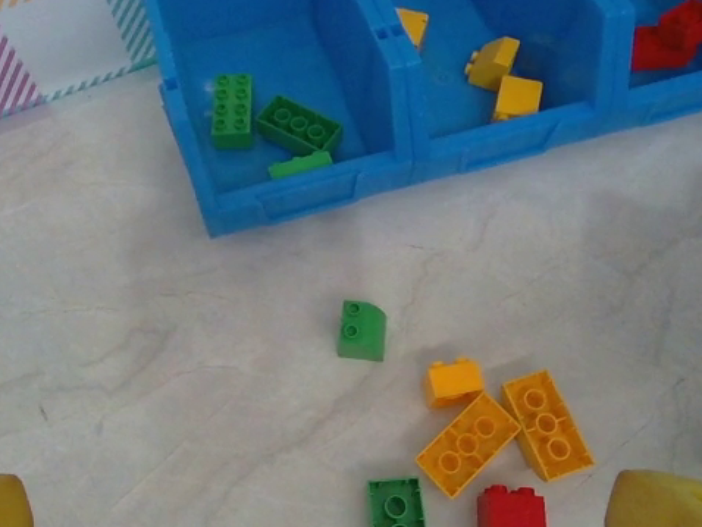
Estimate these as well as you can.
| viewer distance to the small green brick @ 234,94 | 47.6 cm |
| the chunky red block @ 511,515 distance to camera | 32.5 cm |
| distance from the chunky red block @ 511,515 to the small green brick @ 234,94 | 37.1 cm |
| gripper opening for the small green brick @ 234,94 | 3.1 cm |
